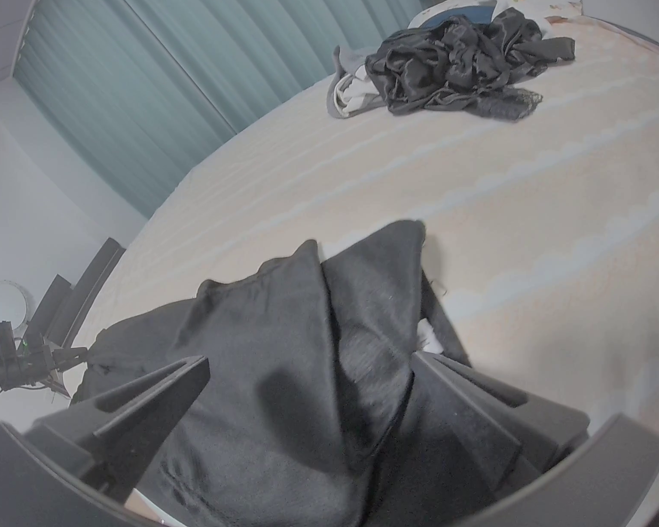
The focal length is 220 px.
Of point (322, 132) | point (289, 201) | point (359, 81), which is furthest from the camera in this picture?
point (322, 132)

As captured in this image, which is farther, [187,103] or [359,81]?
[187,103]

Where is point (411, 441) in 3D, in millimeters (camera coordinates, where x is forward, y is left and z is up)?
(77, -36, -74)

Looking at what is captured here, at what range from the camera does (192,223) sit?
1.428ft

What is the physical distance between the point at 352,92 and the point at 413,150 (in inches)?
8.25

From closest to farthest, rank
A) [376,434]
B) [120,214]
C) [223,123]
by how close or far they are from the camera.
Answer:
[376,434] → [223,123] → [120,214]

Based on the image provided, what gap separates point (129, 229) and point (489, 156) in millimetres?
2898

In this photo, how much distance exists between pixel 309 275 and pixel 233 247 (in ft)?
0.521

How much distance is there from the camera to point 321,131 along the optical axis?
1.204 ft

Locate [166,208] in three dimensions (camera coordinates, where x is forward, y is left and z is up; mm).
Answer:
(837, 744, 245)

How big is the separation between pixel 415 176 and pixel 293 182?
170 mm

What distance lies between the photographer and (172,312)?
0.233m

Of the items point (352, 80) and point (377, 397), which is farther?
point (352, 80)

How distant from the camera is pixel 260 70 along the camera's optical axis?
110.1 cm

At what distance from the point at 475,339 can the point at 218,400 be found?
16.3cm

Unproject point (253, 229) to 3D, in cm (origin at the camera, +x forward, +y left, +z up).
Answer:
(26.8, 9.5, 4.3)

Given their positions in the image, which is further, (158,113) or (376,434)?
(158,113)

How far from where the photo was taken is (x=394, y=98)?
25.3cm

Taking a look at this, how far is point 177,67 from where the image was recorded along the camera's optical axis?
3.238ft

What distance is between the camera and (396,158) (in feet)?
0.693

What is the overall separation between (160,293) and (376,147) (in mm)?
394

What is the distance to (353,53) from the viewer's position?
301 millimetres

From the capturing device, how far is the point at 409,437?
80 mm
